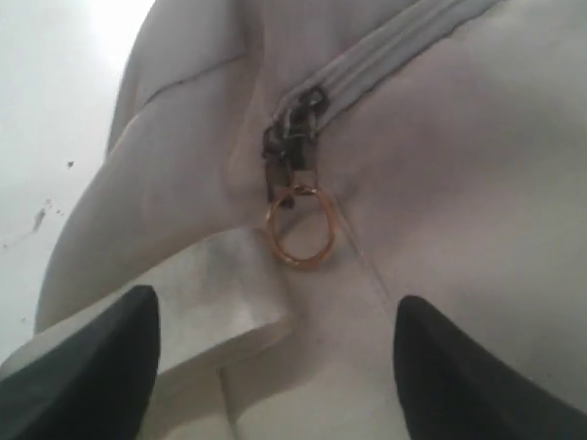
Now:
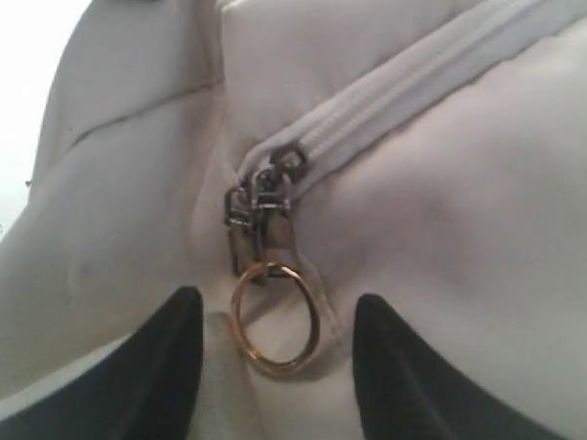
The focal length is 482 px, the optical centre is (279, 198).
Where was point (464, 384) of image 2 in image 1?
on the gripper
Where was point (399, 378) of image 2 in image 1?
on the gripper
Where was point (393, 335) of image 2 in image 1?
on the gripper
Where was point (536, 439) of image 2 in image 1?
on the gripper
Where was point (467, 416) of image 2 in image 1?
on the gripper
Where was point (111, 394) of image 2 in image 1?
on the gripper
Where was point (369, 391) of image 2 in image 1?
on the gripper
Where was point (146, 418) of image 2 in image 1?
on the gripper
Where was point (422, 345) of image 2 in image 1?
on the gripper
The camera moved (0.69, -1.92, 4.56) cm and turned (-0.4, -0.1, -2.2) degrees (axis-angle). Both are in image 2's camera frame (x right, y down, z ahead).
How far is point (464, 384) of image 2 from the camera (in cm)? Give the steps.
Same point in image 1: it moves with the camera, so can't triangulate
Depth ≈ 8.0 cm
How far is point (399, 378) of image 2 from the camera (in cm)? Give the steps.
Same point in image 1: it moves with the camera, so can't triangulate
Depth ≈ 8.4 cm
